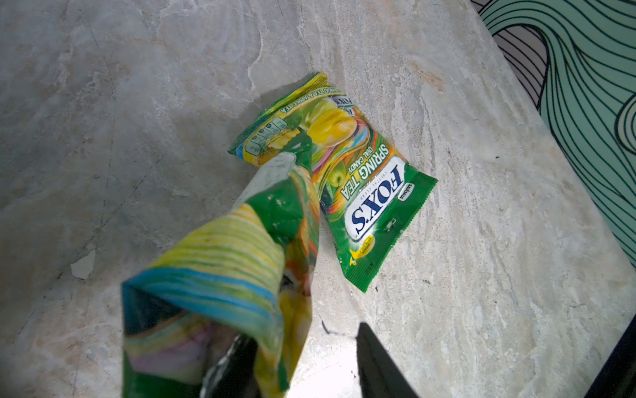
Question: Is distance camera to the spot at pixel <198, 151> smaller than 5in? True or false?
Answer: False.

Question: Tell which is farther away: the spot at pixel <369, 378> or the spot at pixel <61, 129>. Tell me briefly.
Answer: The spot at pixel <61, 129>, I'd say.

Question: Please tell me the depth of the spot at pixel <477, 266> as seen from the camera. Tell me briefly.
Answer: Approximately 10.2in.

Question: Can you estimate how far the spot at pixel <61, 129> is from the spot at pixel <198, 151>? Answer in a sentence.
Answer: I get 4.2in.

